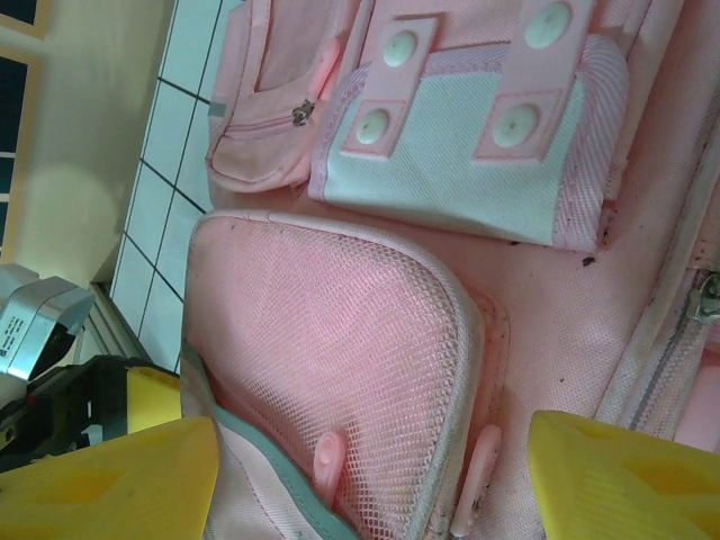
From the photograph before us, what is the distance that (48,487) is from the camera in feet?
0.218

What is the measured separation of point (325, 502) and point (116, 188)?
60.2cm

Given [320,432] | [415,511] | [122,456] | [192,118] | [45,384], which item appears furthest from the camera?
[192,118]

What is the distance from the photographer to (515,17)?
151 mm

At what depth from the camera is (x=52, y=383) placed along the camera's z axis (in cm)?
25.2

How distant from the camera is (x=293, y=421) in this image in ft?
0.581

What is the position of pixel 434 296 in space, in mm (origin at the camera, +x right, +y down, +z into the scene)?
(22, 6, 130)

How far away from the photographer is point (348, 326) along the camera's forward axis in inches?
6.22

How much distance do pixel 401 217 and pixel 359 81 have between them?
0.223ft

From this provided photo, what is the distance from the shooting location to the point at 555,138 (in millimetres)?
129

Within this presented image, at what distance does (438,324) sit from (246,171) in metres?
0.164

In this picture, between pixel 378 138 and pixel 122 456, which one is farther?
pixel 378 138

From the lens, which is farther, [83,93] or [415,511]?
[83,93]

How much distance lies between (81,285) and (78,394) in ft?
1.514

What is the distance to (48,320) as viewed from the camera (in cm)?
21.4

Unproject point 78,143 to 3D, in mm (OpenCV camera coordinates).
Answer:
(-358, -167, 559)

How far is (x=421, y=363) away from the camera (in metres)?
0.134
